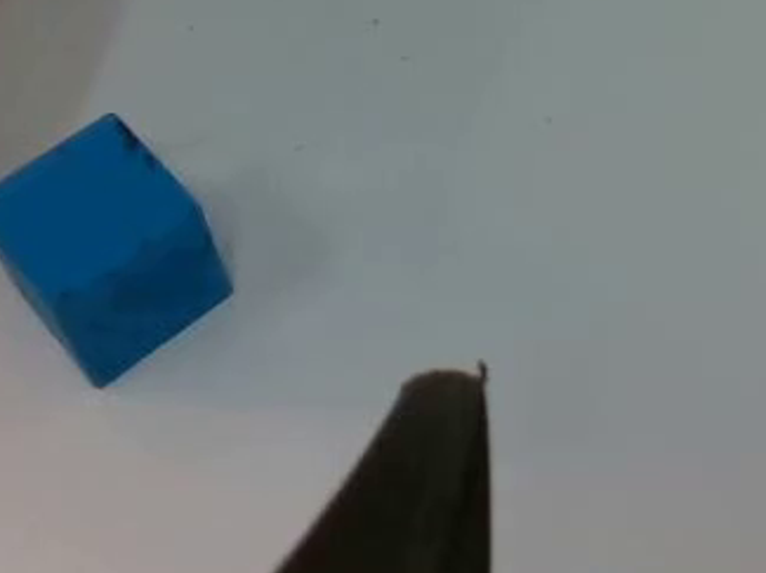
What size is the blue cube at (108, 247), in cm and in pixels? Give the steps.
Real span: about 6.7 cm
Edge pixels: (43, 157), (174, 336)
Span in pixels = sqrt((174 - 43)^2 + (336 - 157)^2) = 222 px
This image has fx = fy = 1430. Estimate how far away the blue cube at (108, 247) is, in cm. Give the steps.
Depth = focal length * real span / span in pixels = 1430 * 6.7 / 222 = 43.2 cm
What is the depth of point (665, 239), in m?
0.46
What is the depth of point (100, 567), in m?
0.40
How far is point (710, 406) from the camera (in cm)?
42.3
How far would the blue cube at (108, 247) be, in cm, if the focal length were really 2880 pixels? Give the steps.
Depth = focal length * real span / span in pixels = 2880 * 6.7 / 222 = 86.9 cm
